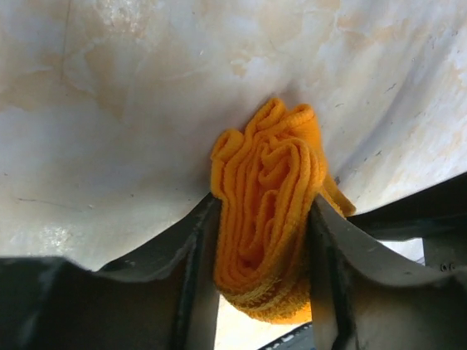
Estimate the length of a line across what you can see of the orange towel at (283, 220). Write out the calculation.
Real size ≈ 8.6 cm
Opposite edges: (279, 99), (287, 322)
Size in pixels = √((287 - 279)² + (322 - 99)²) = 223 px
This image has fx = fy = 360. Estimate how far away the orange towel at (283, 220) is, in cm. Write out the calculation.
Depth = focal length × real size / size in pixels = 360 × 8.6 / 223 = 13.9 cm
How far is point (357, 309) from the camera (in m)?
0.06
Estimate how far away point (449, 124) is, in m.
0.32
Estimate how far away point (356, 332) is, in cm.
6.5
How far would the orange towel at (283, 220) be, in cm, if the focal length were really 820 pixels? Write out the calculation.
Depth = focal length × real size / size in pixels = 820 × 8.6 / 223 = 31.6 cm
